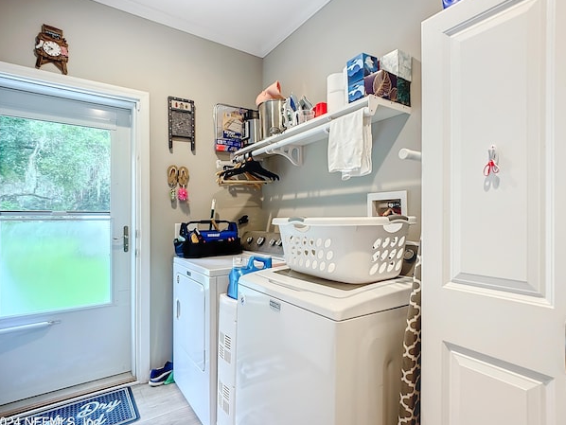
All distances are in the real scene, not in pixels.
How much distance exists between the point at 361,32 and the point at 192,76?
4.35 feet

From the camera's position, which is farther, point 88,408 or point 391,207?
point 88,408

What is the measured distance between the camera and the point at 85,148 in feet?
7.23

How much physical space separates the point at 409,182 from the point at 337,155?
1.26 ft

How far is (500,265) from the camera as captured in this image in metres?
0.76

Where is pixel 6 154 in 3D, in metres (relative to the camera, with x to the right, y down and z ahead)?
(-1.74, -0.36, 1.95)

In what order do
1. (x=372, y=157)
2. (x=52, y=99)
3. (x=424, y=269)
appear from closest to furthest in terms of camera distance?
(x=424, y=269)
(x=372, y=157)
(x=52, y=99)

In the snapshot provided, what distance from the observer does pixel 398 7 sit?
5.30 feet

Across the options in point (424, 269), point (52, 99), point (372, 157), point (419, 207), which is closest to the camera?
point (424, 269)

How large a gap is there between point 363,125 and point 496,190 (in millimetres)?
849

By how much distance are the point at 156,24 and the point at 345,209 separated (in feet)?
6.37

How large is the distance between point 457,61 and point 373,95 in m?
0.60

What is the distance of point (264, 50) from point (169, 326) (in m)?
2.43

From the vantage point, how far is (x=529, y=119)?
2.33 ft

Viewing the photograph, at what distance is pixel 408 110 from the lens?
1.54 metres

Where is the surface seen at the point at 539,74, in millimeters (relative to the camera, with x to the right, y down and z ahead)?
(578, -311, 693)

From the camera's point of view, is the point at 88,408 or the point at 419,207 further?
the point at 88,408

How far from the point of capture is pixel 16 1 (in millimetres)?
1856

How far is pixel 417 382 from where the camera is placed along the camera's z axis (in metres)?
1.01

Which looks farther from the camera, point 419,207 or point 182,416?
point 182,416

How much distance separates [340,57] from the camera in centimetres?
198

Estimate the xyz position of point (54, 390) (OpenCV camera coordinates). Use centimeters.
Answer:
(-154, 120, 208)

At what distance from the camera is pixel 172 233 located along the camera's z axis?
92.8 inches
